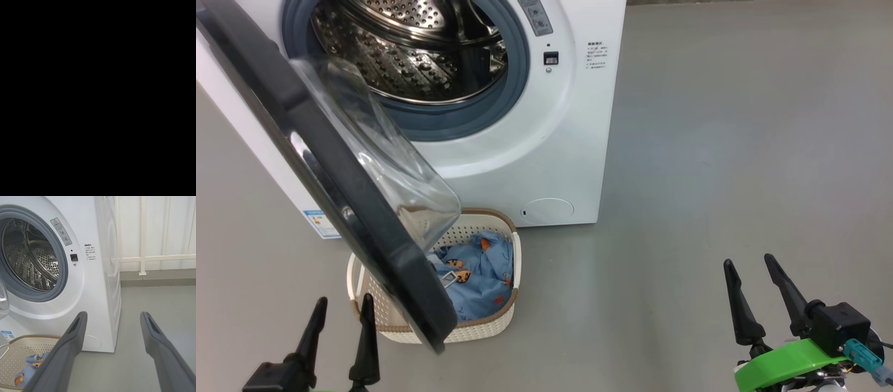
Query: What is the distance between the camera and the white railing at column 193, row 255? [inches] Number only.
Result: 40.1
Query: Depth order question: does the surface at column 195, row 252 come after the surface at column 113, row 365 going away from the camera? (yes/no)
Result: Yes.
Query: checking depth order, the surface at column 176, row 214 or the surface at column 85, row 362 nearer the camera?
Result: surface at column 85, row 362
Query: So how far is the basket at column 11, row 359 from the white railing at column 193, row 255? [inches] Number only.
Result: 53.3
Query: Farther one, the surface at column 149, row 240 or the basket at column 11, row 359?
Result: surface at column 149, row 240
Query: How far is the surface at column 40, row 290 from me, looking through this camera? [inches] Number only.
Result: 22.6
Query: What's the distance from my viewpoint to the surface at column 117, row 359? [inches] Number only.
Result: 23.2
